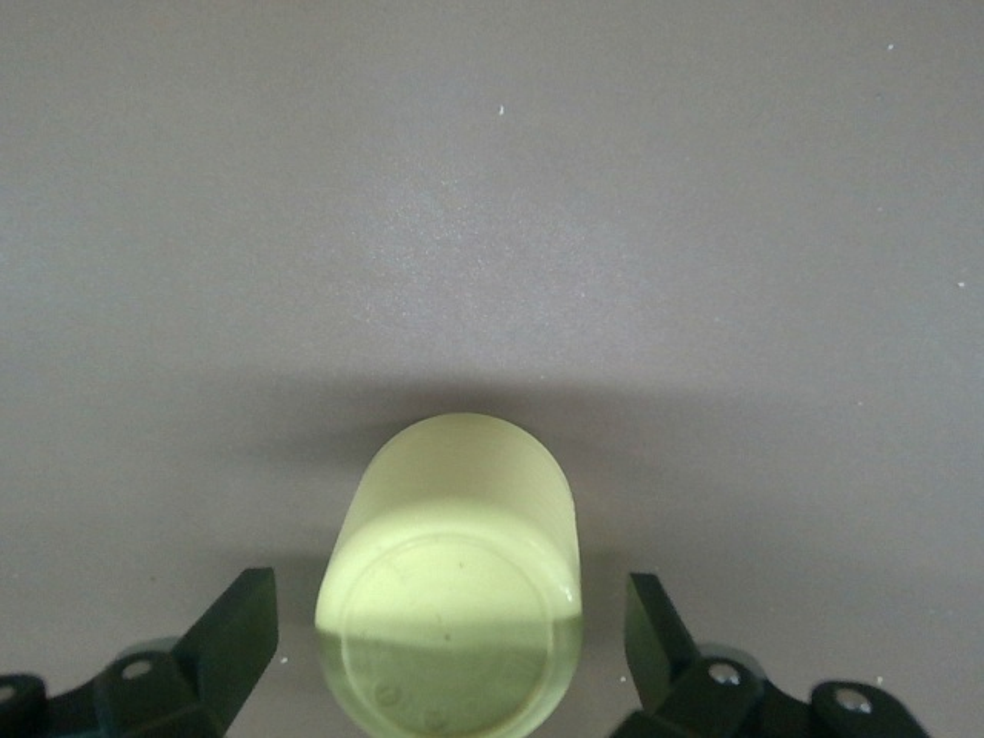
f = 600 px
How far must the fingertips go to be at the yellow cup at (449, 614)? Around 4.6 centimetres
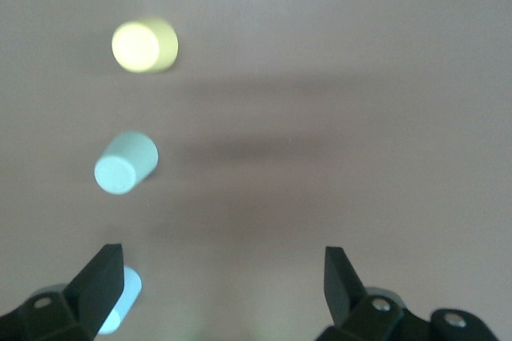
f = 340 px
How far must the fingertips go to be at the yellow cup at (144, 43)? Around 31.6 centimetres
